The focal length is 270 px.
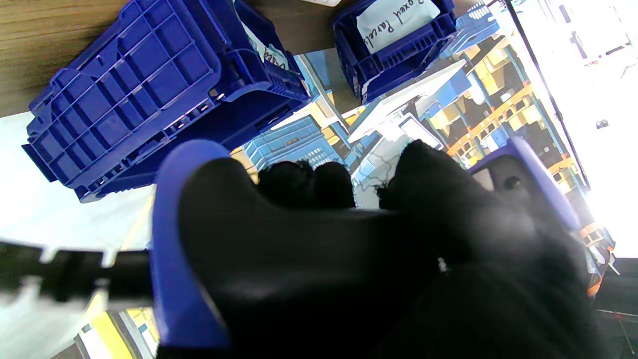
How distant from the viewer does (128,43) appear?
25.0cm

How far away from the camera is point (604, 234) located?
1.009 meters

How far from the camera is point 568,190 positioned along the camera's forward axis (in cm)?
102.4

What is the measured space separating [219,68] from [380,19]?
1.222 ft

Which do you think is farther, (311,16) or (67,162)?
(311,16)

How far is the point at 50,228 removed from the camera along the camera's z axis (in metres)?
0.388

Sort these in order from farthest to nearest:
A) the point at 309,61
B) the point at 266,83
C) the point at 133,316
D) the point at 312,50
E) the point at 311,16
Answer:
1. the point at 309,61
2. the point at 312,50
3. the point at 311,16
4. the point at 133,316
5. the point at 266,83

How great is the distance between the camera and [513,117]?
3.368 feet

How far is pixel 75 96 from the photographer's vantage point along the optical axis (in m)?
0.274

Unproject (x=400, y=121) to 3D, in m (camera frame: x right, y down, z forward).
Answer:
(0.227, -0.162, 0.806)

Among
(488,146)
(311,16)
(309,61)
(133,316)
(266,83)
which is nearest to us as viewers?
(266,83)

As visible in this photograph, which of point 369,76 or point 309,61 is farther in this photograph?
point 309,61

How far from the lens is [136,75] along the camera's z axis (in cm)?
25.5

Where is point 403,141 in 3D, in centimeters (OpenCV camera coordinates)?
(23.1, -9.9, 78.4)

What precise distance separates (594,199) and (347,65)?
118.3cm

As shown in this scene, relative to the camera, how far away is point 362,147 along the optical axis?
2.303ft

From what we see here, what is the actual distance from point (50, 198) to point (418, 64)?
30.25 inches

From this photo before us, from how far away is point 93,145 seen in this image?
11.50 inches

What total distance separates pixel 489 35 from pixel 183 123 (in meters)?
1.230

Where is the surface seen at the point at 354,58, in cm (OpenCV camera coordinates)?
(5.6, -21.8, 50.2)

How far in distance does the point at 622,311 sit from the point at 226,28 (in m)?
3.402

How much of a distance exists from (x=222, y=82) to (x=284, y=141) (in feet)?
1.136

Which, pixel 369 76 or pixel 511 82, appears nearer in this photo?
pixel 369 76
